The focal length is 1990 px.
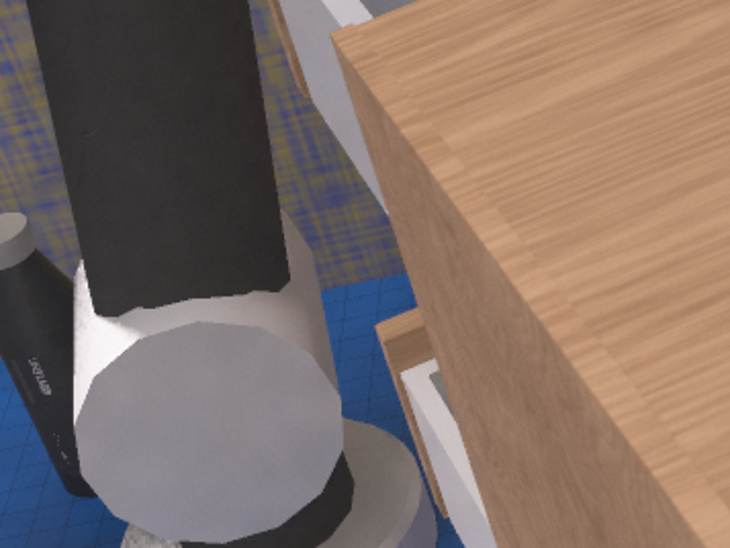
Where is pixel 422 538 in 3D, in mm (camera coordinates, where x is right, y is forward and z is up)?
(25, 867, -116)

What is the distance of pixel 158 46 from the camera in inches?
28.52

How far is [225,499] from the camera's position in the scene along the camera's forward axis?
0.809 metres

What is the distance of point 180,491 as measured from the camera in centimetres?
80.4

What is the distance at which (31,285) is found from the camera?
93.9 centimetres

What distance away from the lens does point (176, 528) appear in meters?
0.813

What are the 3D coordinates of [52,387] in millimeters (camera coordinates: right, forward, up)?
(-151, 959, -55)

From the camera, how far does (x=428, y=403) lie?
2.244ft

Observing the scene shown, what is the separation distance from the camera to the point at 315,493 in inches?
31.98

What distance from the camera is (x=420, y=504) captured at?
0.869 m
